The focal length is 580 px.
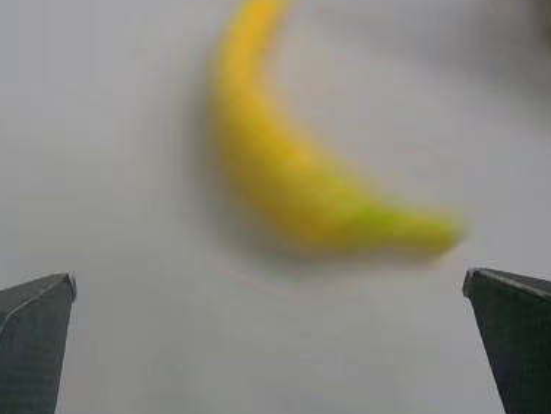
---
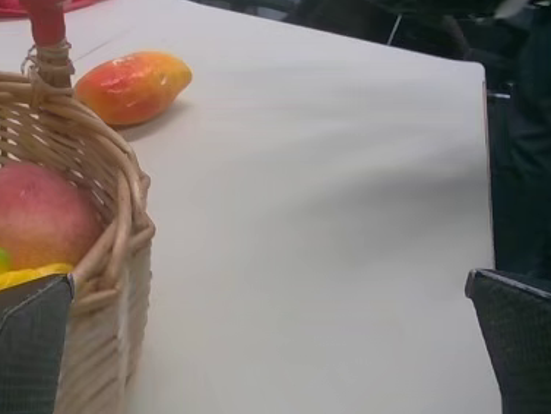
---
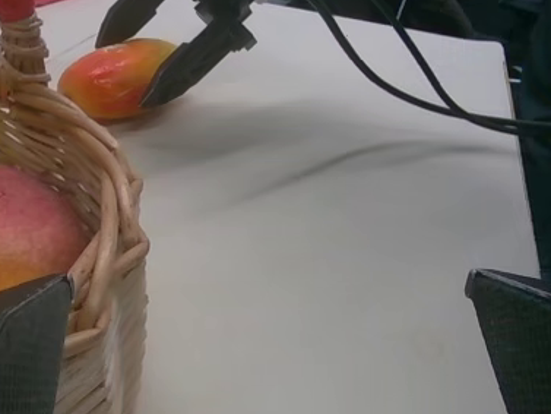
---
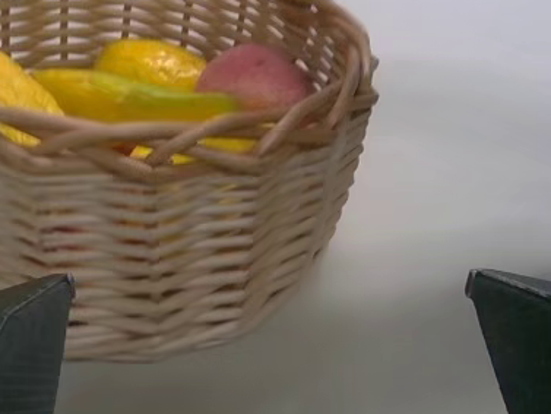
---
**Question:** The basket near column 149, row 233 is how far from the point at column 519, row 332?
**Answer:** 0.111 metres

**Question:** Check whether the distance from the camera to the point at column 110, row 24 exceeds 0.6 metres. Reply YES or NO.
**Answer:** NO

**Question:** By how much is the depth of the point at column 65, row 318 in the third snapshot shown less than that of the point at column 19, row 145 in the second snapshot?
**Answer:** 0.184 metres

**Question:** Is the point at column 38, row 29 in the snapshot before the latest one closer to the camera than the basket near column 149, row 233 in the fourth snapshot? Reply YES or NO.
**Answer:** NO

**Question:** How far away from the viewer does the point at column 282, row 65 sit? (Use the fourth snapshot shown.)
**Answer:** 0.280 metres

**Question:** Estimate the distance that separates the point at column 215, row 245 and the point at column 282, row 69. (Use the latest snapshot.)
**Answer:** 0.125 metres

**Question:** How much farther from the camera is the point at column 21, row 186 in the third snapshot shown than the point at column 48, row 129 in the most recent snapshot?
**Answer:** 0.056 metres

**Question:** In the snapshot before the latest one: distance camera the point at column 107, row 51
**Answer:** 0.403 metres

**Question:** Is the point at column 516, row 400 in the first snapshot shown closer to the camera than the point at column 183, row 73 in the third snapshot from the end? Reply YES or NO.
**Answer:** YES

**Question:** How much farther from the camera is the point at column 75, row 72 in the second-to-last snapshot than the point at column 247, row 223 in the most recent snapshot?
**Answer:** 0.211 metres

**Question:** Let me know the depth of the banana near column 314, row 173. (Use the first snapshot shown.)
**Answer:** 0.186 metres

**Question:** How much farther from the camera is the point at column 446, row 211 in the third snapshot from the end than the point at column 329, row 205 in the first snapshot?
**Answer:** 0.255 metres

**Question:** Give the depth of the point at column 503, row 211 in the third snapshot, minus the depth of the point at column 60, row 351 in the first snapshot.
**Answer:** 0.301 metres

